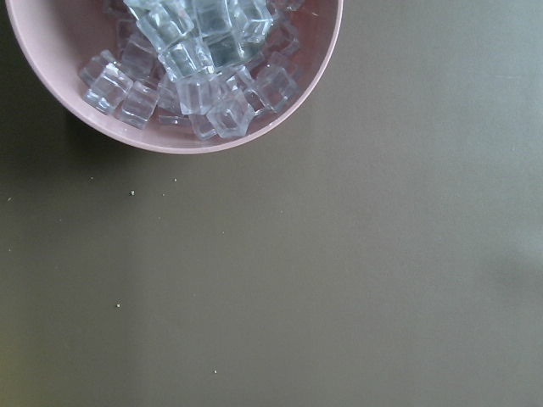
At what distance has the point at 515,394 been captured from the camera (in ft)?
1.303

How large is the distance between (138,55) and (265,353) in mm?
272

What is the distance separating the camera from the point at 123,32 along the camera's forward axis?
11.61 inches

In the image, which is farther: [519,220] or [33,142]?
[519,220]

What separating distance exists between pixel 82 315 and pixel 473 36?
42.8 cm

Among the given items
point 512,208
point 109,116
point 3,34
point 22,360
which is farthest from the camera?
point 512,208

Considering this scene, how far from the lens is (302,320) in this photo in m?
0.364

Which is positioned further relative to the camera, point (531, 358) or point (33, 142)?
point (531, 358)

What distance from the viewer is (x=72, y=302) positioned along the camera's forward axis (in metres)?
0.337

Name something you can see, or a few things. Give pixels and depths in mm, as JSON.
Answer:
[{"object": "pink ice bowl", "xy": [179, 69], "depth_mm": 251}]

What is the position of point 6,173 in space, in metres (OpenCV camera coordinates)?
(-0.218, -0.024, 0.320)

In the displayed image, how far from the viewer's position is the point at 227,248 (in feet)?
1.144

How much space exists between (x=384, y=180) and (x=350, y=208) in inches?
1.59

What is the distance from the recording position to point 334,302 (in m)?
0.366

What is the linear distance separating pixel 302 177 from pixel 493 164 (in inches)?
7.23

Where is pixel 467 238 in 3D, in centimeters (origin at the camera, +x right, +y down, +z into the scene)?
(18.7, 3.5, 37.5)

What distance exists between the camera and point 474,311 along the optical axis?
1.259 feet

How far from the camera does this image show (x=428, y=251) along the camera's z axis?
14.63 inches
